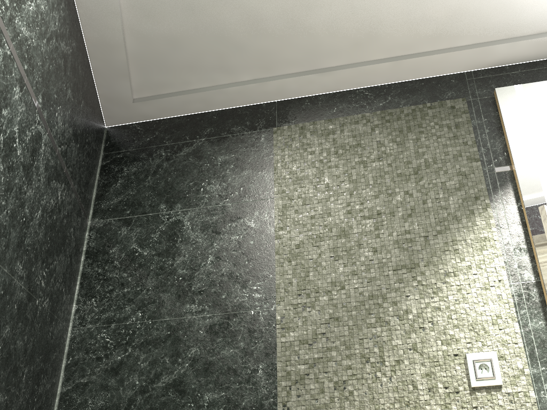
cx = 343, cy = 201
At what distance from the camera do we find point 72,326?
2269mm

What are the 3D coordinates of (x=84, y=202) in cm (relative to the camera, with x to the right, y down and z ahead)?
(-132, 1, 237)

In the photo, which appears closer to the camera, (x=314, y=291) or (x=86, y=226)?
(x=314, y=291)

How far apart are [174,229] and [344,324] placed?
1.02 m

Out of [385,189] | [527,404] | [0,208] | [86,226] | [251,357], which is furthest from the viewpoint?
[86,226]

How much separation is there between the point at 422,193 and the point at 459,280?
17.9 inches

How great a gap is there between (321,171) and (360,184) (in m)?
0.22

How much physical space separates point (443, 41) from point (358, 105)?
0.54 m

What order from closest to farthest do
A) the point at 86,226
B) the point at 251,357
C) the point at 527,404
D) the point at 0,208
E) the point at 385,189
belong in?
the point at 0,208
the point at 527,404
the point at 251,357
the point at 385,189
the point at 86,226

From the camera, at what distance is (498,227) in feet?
7.00

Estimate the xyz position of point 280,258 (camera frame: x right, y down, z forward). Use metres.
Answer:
(-0.30, 0.27, 2.24)

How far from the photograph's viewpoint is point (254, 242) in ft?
7.54

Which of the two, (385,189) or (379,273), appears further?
(385,189)

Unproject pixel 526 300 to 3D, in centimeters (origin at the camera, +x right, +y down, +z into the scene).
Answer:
(78, 42, 198)

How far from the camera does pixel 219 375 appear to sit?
2062 mm

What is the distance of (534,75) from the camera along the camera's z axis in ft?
8.00

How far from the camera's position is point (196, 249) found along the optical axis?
92.0 inches

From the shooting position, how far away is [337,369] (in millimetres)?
1989

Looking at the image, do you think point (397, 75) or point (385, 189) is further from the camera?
point (397, 75)

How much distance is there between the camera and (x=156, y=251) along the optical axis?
237 centimetres

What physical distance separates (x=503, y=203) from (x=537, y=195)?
5.8 inches

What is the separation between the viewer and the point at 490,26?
2271 mm

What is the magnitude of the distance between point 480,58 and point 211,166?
1.53 meters
